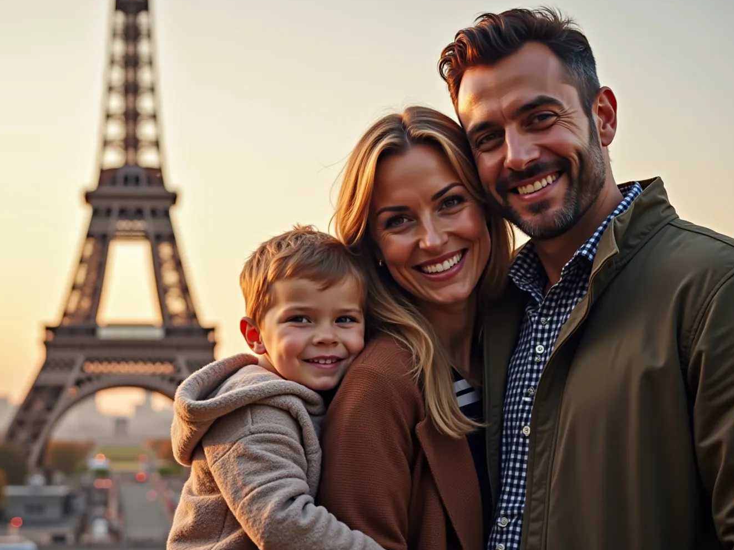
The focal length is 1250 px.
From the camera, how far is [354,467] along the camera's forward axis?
132 inches

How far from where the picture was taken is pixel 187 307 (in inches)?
1415

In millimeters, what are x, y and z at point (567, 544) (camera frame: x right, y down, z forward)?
(509, 685, 3187)

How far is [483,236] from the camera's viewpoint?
3.80 meters

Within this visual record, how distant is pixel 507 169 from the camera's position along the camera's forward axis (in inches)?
140

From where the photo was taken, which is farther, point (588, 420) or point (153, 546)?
point (153, 546)

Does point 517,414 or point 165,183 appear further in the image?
point 165,183

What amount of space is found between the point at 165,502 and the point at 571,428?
5820cm

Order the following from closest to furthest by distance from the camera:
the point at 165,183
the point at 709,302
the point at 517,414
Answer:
the point at 709,302
the point at 517,414
the point at 165,183

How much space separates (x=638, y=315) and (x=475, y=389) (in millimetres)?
794

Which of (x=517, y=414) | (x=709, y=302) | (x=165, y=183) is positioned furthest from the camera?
(x=165, y=183)

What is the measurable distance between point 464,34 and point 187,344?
32.2 meters

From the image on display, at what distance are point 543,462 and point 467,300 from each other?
2.53 ft

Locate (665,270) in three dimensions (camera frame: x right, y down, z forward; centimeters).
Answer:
(75, -1, 315)

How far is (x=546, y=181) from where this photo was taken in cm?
350

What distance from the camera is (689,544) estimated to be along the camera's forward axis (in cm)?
304

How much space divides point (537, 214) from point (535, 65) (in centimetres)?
42

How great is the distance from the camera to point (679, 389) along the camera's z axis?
9.86 feet

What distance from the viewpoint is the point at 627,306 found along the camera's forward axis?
3201 mm

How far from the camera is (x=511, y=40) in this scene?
354cm

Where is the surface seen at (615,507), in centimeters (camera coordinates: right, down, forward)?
(61, 57, 309)

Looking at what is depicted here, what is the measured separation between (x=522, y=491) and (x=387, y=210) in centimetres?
93

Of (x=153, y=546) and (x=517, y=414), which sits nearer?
(x=517, y=414)
